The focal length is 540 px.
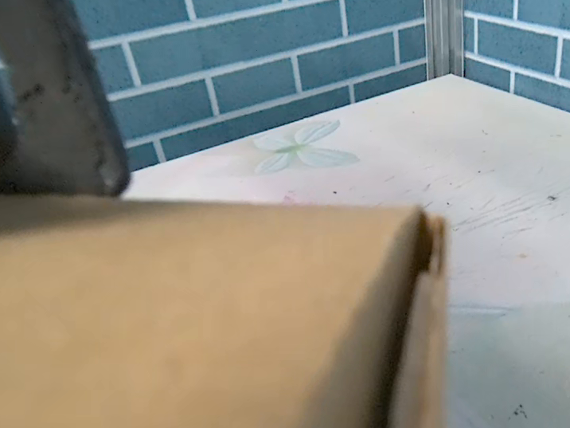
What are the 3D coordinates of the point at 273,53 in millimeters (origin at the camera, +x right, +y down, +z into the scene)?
(-4, -147, 589)

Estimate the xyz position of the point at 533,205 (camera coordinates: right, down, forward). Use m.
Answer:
(0.169, -0.006, 0.345)

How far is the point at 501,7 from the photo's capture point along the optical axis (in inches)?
22.47

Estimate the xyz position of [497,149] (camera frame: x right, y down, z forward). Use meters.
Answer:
(0.175, -0.049, 0.427)

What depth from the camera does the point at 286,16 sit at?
58.1cm

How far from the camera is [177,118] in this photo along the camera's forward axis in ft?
1.87

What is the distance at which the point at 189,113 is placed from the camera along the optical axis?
574 millimetres

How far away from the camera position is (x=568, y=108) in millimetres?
514

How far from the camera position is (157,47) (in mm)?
545

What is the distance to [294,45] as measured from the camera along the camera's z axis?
59.4 cm

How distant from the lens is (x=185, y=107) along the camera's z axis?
57.1cm

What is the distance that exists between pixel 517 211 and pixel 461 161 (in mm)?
86

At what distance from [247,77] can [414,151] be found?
0.21 meters

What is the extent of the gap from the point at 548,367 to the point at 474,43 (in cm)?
48.0

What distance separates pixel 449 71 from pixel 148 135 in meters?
0.35

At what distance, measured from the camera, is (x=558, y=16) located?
0.50m

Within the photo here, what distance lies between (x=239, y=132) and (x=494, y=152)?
0.28 metres
